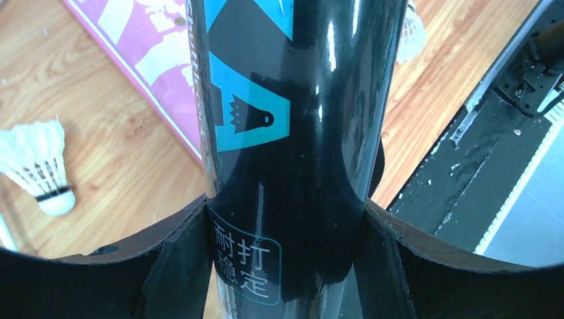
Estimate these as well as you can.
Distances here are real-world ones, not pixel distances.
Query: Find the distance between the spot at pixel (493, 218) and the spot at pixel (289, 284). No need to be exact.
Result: about 365 millimetres
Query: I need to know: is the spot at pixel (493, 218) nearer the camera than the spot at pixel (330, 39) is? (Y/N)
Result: N
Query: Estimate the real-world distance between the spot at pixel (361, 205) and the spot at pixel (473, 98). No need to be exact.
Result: about 371 millimetres
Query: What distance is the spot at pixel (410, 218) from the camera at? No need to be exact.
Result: about 344 millimetres
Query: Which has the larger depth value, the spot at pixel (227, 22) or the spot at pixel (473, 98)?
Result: the spot at pixel (473, 98)
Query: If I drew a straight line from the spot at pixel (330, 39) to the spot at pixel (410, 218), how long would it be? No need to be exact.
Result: about 321 millimetres
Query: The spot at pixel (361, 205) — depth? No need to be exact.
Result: about 108 millimetres
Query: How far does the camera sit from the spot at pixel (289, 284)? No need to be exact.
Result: about 108 millimetres
